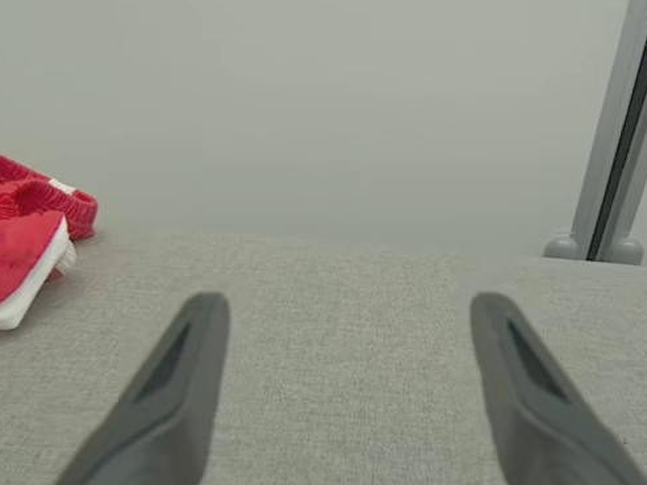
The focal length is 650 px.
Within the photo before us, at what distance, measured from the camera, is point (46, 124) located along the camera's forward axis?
0.77m

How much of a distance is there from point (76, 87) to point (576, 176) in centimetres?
58.2

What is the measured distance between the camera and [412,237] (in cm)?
78.5

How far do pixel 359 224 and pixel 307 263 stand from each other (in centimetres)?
36.7

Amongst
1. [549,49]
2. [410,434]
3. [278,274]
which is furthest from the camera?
[549,49]

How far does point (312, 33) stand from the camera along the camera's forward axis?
0.69 metres

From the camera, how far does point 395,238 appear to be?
0.79m

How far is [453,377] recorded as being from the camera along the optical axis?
0.31 metres

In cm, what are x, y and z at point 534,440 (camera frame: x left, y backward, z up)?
(-2.5, -7.5, -2.4)

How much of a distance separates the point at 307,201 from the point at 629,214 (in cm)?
39.7

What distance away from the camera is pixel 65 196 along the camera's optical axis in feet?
1.44

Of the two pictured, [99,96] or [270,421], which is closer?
[270,421]

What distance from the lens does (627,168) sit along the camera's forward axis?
75.0 centimetres

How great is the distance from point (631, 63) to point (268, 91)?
400 millimetres

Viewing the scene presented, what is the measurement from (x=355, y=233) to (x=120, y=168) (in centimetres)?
29.1

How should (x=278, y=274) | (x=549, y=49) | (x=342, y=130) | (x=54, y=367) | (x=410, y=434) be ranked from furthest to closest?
(x=342, y=130)
(x=549, y=49)
(x=278, y=274)
(x=54, y=367)
(x=410, y=434)

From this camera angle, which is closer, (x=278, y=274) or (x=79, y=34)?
(x=278, y=274)

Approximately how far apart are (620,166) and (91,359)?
663mm

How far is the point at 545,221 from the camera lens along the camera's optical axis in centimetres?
76.7

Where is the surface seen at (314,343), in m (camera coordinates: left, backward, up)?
(0.005, -0.332, -0.053)

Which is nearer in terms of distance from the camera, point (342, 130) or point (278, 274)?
point (278, 274)

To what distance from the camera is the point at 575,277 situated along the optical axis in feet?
1.38

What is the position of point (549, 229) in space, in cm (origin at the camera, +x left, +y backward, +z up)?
(-27.5, -77.2, 1.6)
